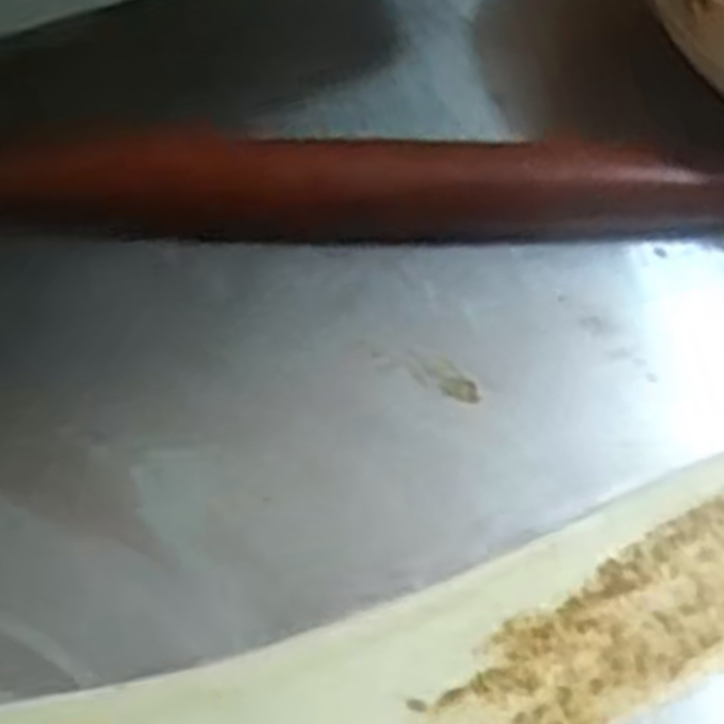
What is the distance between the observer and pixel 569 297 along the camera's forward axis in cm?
45.2

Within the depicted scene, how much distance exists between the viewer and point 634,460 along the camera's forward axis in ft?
1.38

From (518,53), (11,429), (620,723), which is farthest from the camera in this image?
(518,53)

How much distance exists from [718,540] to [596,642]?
52mm

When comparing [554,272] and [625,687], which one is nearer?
[625,687]

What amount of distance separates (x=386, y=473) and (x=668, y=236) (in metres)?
0.14

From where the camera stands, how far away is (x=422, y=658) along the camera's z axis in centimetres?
38.5

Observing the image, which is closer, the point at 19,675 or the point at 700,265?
the point at 19,675

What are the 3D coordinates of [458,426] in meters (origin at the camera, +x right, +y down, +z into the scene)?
(0.032, 0.021, 0.426)

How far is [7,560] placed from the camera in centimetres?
40.0

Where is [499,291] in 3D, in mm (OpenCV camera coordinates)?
(49, -25, 454)

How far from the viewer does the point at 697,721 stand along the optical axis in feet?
1.24

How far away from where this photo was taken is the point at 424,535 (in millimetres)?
406

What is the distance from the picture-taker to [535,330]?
0.45 meters

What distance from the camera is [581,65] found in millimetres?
473

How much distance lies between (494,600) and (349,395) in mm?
84

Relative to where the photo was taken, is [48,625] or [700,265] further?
[700,265]

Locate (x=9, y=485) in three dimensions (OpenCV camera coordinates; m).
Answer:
(-0.115, 0.040, 0.414)

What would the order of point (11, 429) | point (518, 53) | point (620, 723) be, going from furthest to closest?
point (518, 53) > point (11, 429) > point (620, 723)

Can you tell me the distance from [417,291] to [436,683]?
0.14 meters

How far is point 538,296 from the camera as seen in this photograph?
452mm

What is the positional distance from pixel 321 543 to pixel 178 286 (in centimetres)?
11.0

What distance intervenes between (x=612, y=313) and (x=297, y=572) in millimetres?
143
